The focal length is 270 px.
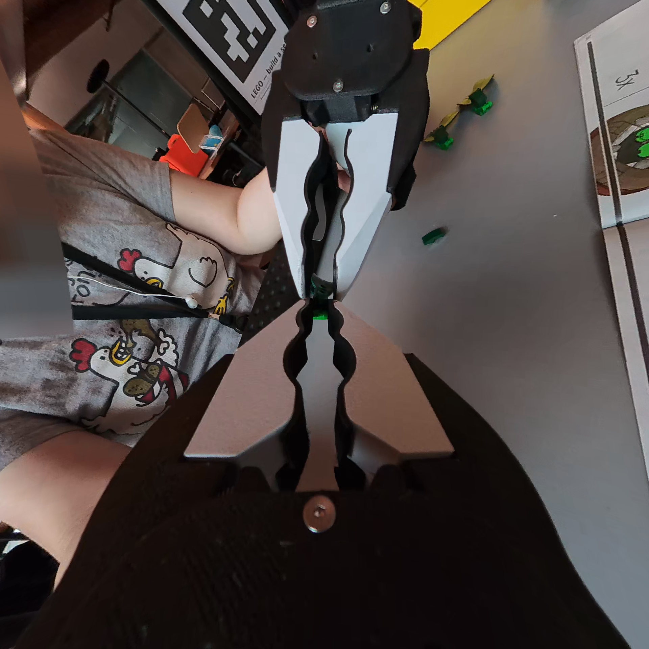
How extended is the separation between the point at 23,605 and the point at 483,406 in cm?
184.5

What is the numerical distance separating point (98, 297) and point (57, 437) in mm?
155

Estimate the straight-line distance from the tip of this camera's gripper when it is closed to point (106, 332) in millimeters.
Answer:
304

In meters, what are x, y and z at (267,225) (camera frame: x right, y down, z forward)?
(-0.084, -0.145, 0.400)

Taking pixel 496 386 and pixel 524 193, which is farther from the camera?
pixel 524 193

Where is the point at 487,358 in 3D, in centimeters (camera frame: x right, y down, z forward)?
(9.5, 2.0, 16.0)

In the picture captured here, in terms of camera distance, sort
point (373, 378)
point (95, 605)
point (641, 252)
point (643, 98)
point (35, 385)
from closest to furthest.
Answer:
1. point (95, 605)
2. point (373, 378)
3. point (641, 252)
4. point (643, 98)
5. point (35, 385)

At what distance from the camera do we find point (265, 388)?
8.2cm

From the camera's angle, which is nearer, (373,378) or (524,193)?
(373,378)

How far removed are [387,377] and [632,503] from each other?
0.111 m

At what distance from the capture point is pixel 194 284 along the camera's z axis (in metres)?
0.379

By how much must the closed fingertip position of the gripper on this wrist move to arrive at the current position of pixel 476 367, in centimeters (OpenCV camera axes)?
(9.2, 3.9, 0.8)

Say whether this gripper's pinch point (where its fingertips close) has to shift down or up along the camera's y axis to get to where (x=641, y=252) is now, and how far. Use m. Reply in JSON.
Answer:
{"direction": "up", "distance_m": 0.021}

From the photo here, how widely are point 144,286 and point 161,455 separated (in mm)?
347

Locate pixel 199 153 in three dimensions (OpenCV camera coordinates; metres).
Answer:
(-1.130, -1.545, 2.458)

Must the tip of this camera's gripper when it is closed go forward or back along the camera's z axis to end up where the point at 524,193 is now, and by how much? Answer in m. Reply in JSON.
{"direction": "forward", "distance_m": 0.037}

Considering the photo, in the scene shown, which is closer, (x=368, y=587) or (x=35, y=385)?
(x=368, y=587)

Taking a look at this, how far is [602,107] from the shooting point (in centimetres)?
17.9

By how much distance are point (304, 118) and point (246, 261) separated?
1.151 feet

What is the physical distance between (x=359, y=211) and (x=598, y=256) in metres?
0.130

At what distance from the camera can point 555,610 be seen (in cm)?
4.0

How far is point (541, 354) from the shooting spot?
5.63 inches

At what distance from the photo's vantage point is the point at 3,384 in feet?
0.882

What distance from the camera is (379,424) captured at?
0.071 m

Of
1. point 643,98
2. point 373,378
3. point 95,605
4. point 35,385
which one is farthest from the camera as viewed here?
point 35,385

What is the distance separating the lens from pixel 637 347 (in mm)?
120

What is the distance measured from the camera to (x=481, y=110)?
0.830 feet
